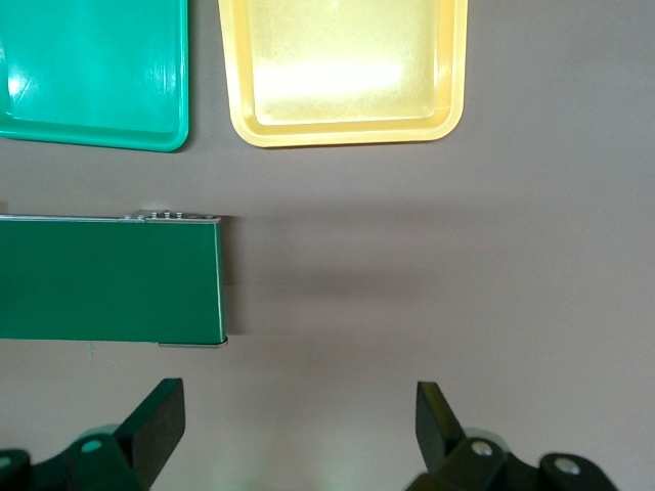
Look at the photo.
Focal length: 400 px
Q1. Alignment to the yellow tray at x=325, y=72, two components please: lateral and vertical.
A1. right: 0.9 cm, then up: 22.9 cm

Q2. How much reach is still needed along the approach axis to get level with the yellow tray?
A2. 32.7 cm

